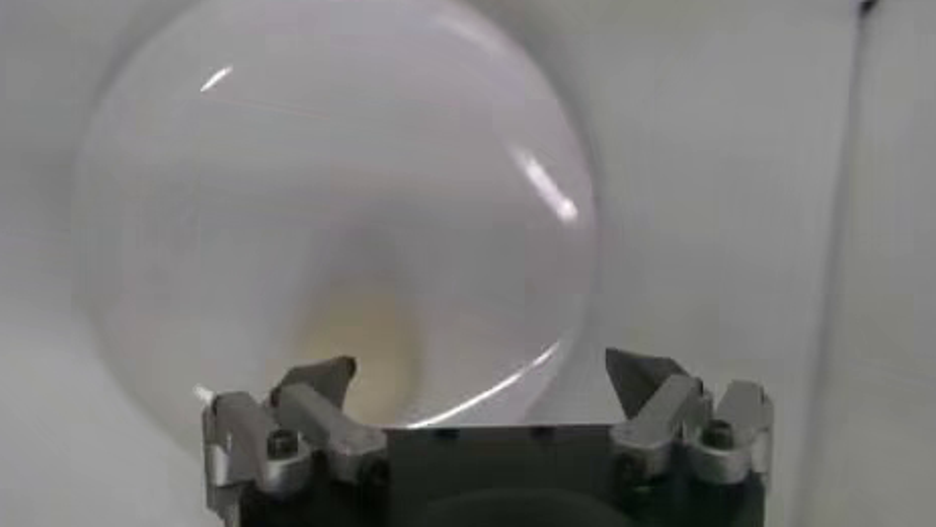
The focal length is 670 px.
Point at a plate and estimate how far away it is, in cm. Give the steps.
Location: (341, 146)
Endpoints: (77, 219), (592, 183)
Apparent size = sqrt((592 - 77)^2 + (219 - 183)^2) = 516 px
Physical size: about 31.1 cm
Depth = focal length * physical size / apparent size = 670 * 31.1 / 516 = 40.4 cm
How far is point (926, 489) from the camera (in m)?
0.39
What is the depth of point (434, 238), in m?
0.43
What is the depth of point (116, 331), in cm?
38.9
